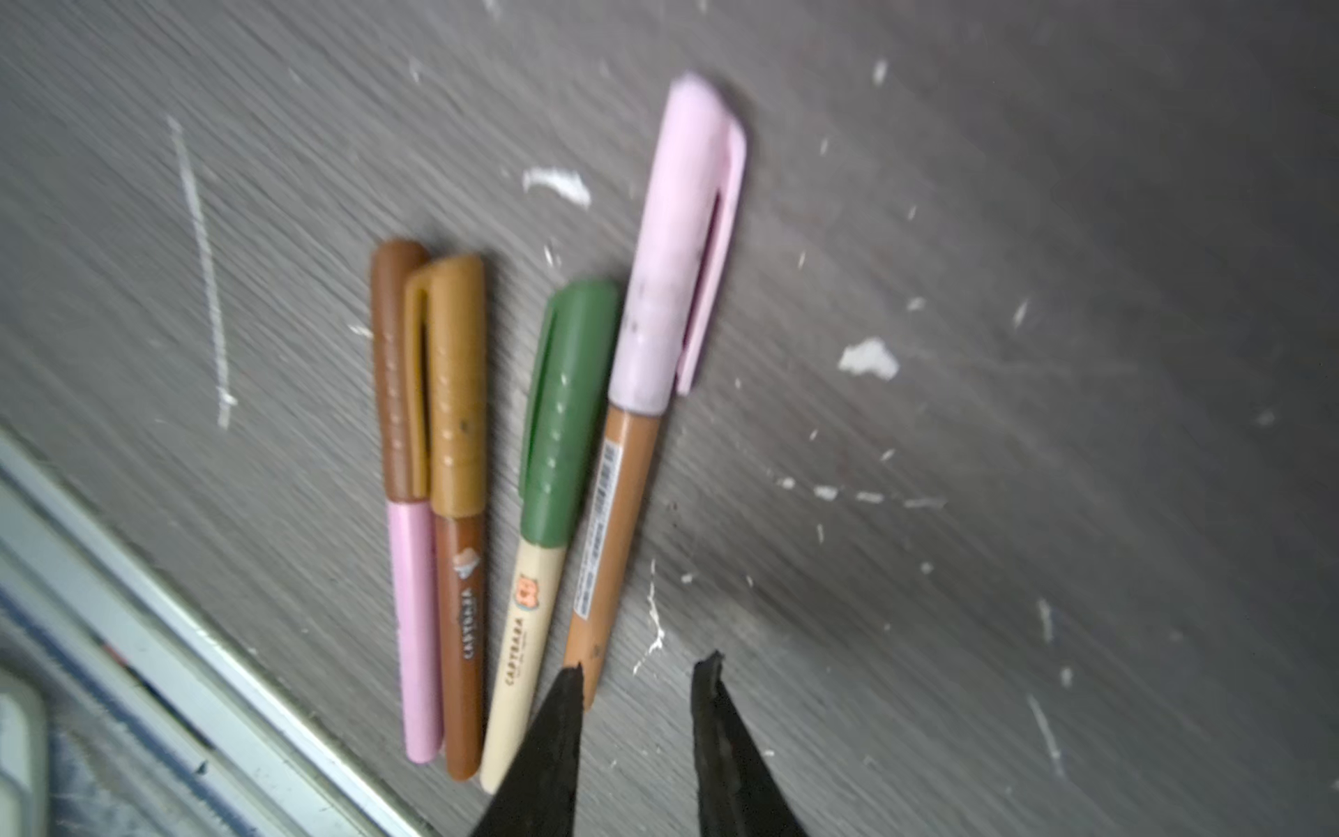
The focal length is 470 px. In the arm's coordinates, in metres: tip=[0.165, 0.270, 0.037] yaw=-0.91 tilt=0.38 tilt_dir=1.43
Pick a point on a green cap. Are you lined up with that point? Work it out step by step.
Green cap: pixel (555, 508)
Going straight down, the gripper lands at: (666, 611)
Gap right in the image ≈ -0.025 m
Gap up in the image ≈ 0.028 m
Image right, in the arm's axes = (cos(yaw), sin(yaw)) = (cos(-0.91), sin(-0.91)) = (0.614, -0.790)
Image up, in the arm's axes = (-sin(yaw), cos(yaw)) = (0.790, 0.614)
Move = gap right × image right + gap up × image up = -0.025 × (0.614, -0.790) + 0.028 × (0.790, 0.614) = (0.007, 0.037) m
Target = tip + move = (0.165, 0.270) + (0.007, 0.037) = (0.172, 0.307) m
Length of the move = √(0.007² + 0.037²) = 0.038 m
Lined up (within 0.02 m)? 0.038 ≥ 0.02, so no
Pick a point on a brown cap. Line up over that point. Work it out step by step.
Brown cap: pixel (402, 491)
Going straight down, the gripper lands at: (666, 611)
Gap right in the image ≈ -0.064 m
Gap up in the image ≈ 0.030 m
Image right, in the arm's axes = (cos(yaw), sin(yaw)) = (cos(-0.91), sin(-0.91)) = (0.614, -0.790)
Image up, in the arm's axes = (-sin(yaw), cos(yaw)) = (0.790, 0.614)
Move = gap right × image right + gap up × image up = -0.064 × (0.614, -0.790) + 0.030 × (0.790, 0.614) = (-0.016, 0.069) m
Target = tip + move = (0.165, 0.270) + (-0.016, 0.069) = (0.149, 0.339) m
Length of the move = √((-0.016)² + 0.069²) = 0.071 m
Lined up before the move (within 0.02 m)? 0.071 ≥ 0.02, so no
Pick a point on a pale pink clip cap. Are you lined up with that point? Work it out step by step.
Pale pink clip cap: pixel (646, 335)
Going straight down, the gripper lands at: (666, 611)
Gap right in the image ≈ -0.002 m
Gap up in the image ≈ 0.065 m
Image right, in the arm's axes = (cos(yaw), sin(yaw)) = (cos(-0.91), sin(-0.91)) = (0.614, -0.790)
Image up, in the arm's axes = (-sin(yaw), cos(yaw)) = (0.790, 0.614)
Move = gap right × image right + gap up × image up = -0.002 × (0.614, -0.790) + 0.065 × (0.790, 0.614) = (0.050, 0.041) m
Target = tip + move = (0.165, 0.270) + (0.050, 0.041) = (0.215, 0.311) m
Length of the move = √(0.050² + 0.041²) = 0.065 m
Lined up (within 0.02 m)? 0.065 ≥ 0.02, so no
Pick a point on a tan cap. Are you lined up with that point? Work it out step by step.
Tan cap: pixel (457, 508)
Going straight down, the gripper lands at: (666, 611)
Gap right in the image ≈ -0.050 m
Gap up in the image ≈ 0.026 m
Image right, in the arm's axes = (cos(yaw), sin(yaw)) = (cos(-0.91), sin(-0.91)) = (0.614, -0.790)
Image up, in the arm's axes = (-sin(yaw), cos(yaw)) = (0.790, 0.614)
Move = gap right × image right + gap up × image up = -0.050 × (0.614, -0.790) + 0.026 × (0.790, 0.614) = (-0.010, 0.055) m
Target = tip + move = (0.165, 0.270) + (-0.010, 0.055) = (0.155, 0.325) m
Length of the move = √((-0.010)² + 0.055²) = 0.056 m
Lined up (within 0.02 m)? 0.056 ≥ 0.02, so no
